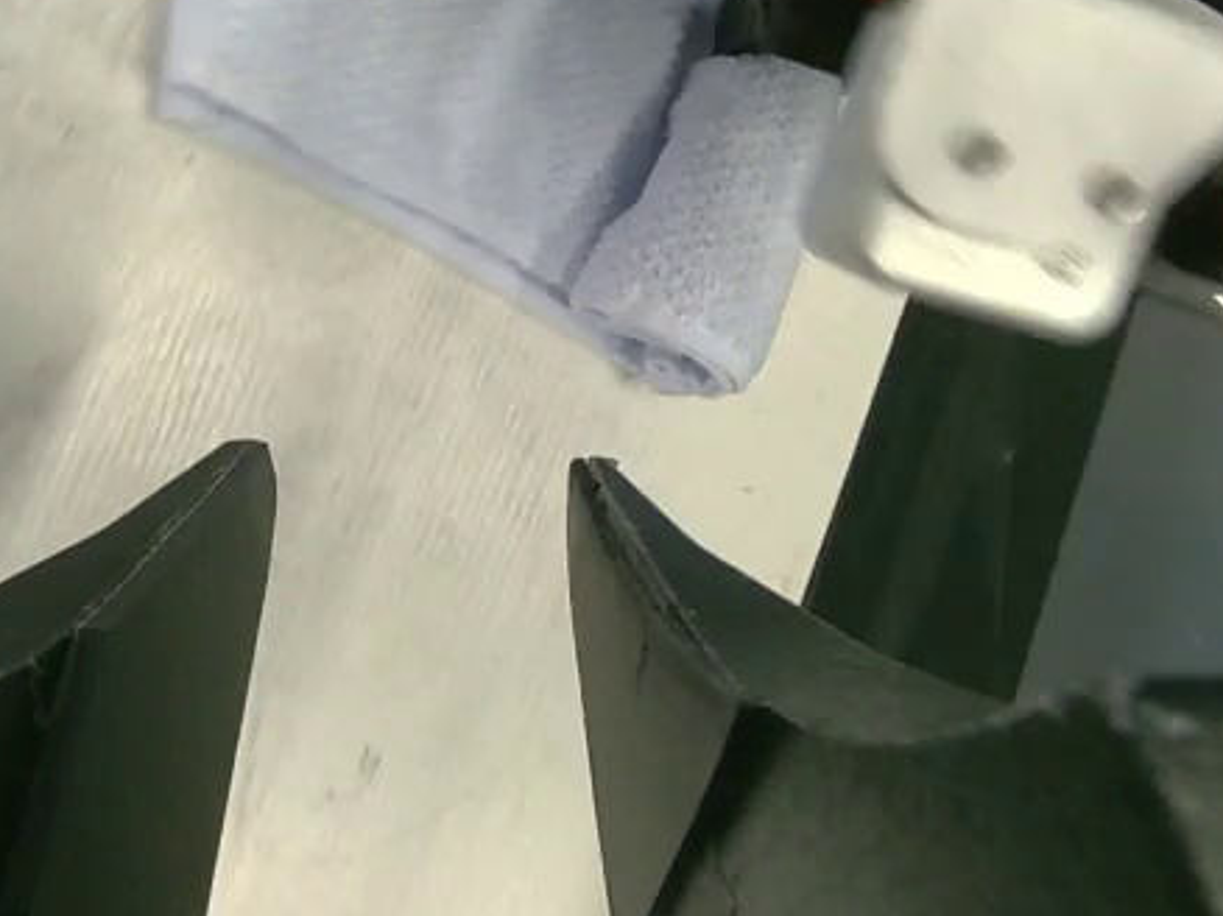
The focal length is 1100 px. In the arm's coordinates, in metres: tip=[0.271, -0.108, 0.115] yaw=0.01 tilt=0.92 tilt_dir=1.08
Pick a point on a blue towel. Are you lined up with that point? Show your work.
Blue towel: at (442, 9)
Going straight down, the gripper lands at: (166, 377)
Offset right in the picture ≈ 0.071 m
Offset up in the picture ≈ 0.087 m
Picture right, in the arm's axes = (cos(yaw), sin(yaw)) = (cos(0.01), sin(0.01)) = (1.000, 0.010)
Picture up, in the arm's axes = (-sin(yaw), cos(yaw)) = (-0.010, 1.000)
Move = offset right · picture right + offset up · picture up = 0.071 · (1.000, 0.010) + 0.087 · (-0.010, 1.000) = (0.070, 0.088) m
Goal = tip + move = (0.271, -0.108) + (0.070, 0.088) = (0.341, -0.020) m
Distance to move = √(0.070² + 0.088²) = 0.112 m
Lined up (within 0.02 m)? 0.112 ≥ 0.02, so no
